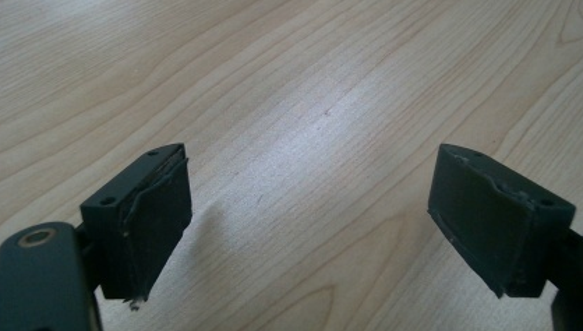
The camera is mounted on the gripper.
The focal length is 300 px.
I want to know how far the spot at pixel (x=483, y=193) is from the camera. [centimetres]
About 7.7cm
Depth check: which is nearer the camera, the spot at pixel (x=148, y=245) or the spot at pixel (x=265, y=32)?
The spot at pixel (x=148, y=245)
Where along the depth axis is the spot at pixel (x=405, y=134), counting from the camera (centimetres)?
About 13.5cm
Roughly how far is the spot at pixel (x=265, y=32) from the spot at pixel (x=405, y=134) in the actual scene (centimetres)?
About 8.7cm
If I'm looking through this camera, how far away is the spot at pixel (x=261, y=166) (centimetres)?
About 12.5cm
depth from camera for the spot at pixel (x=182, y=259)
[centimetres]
About 10.9cm
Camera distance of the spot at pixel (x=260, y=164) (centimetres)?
About 12.5cm
